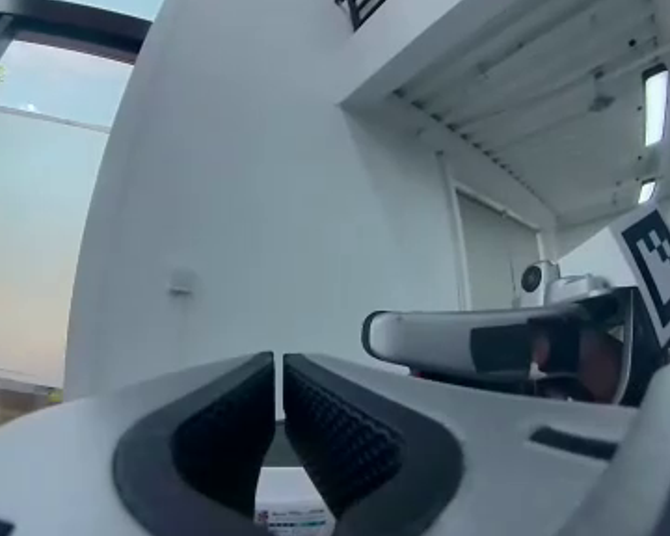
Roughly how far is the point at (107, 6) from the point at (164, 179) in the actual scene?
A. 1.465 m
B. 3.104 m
A
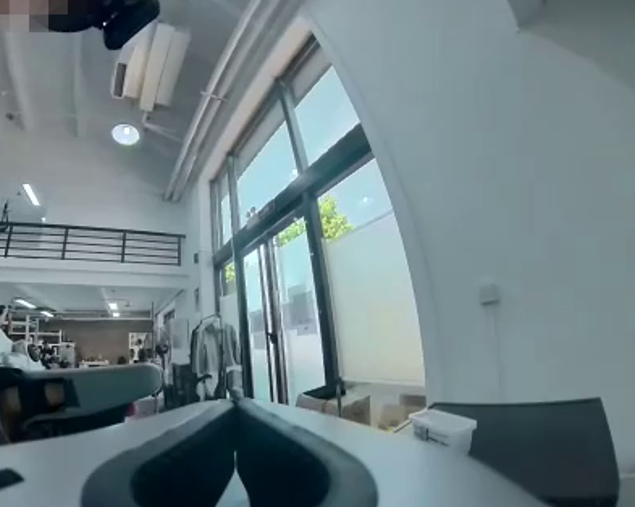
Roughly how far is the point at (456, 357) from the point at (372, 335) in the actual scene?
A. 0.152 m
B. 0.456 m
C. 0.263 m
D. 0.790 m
D
